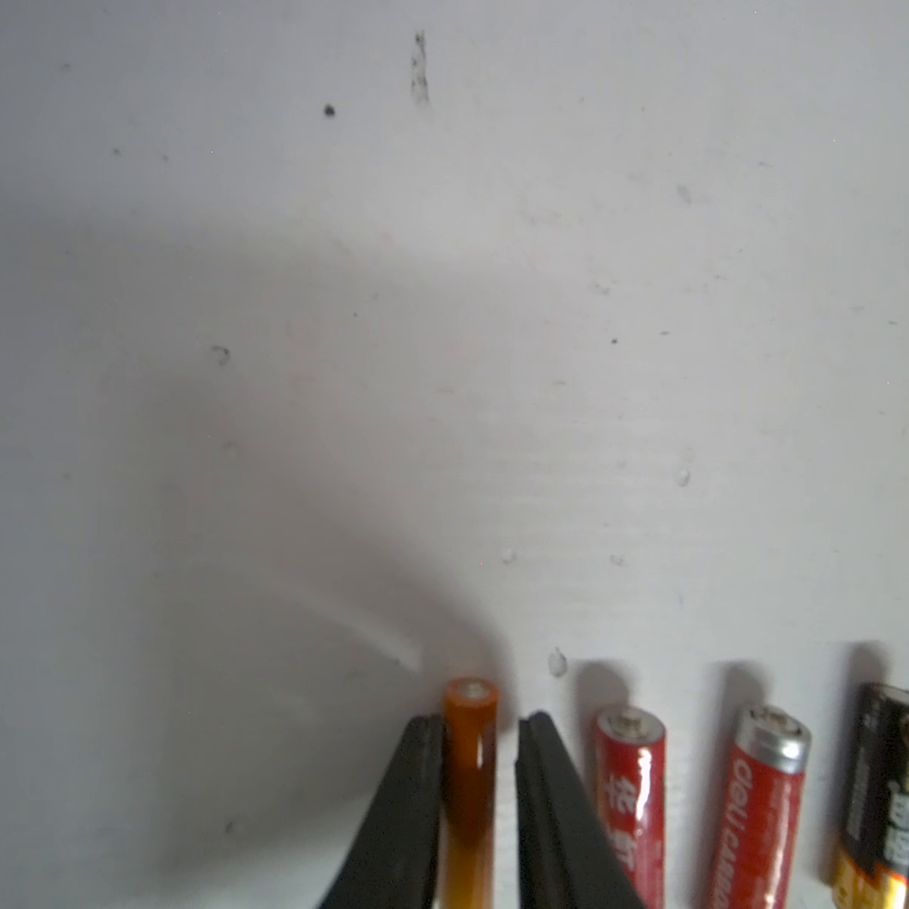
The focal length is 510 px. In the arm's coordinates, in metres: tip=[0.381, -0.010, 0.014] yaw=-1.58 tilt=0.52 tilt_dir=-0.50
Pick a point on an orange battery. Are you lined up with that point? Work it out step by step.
Orange battery: at (469, 786)
Spot straight below the gripper: (484, 734)
Error right in the picture ≈ -0.005 m
Error up in the picture ≈ -0.004 m
Picture right, in the arm's axes = (cos(yaw), sin(yaw)) = (cos(-1.58), sin(-1.58)) = (-0.009, -1.000)
Picture up, in the arm's axes = (-sin(yaw), cos(yaw)) = (1.000, -0.009)
Move = error right × picture right + error up × picture up = -0.005 × (-0.009, -1.000) + (-0.004) × (1.000, -0.009) = (-0.004, 0.005) m
Target = tip + move = (0.381, -0.010) + (-0.004, 0.005) = (0.377, -0.005) m
Length of the move = √((-0.004)² + 0.005²) = 0.006 m
Lined up (within 0.02 m)? 0.006 < 0.02, so yes
